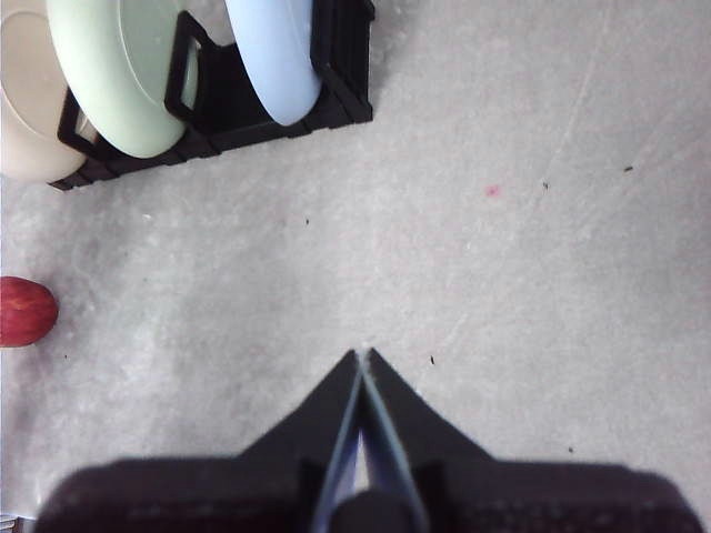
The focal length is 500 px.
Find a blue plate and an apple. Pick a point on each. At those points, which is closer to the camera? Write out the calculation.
Blue plate: at (272, 56), depth ≈ 32.8 cm
Apple: at (24, 311), depth ≈ 49.3 cm
Comparison: 32.8 < 49.3
Closer to the camera: blue plate
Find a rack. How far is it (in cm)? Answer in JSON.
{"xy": [333, 100], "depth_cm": 41.2}
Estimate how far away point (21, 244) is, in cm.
59.8
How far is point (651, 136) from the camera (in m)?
0.334
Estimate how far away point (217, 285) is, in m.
0.456
